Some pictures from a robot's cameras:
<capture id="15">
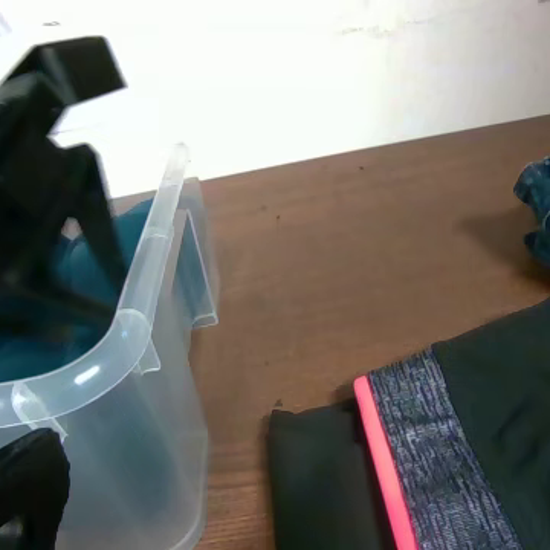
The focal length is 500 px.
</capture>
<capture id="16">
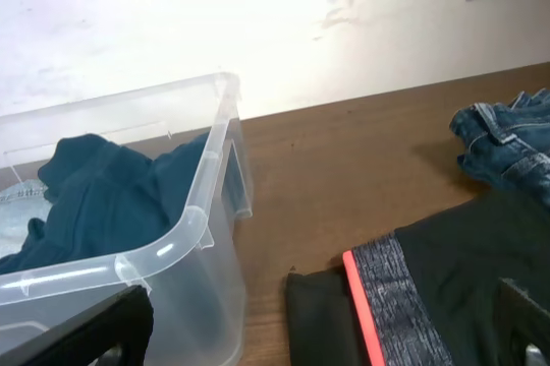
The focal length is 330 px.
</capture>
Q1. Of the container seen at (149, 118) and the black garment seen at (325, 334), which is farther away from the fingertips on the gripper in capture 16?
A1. the container

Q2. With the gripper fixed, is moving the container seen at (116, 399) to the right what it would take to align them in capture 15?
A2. yes

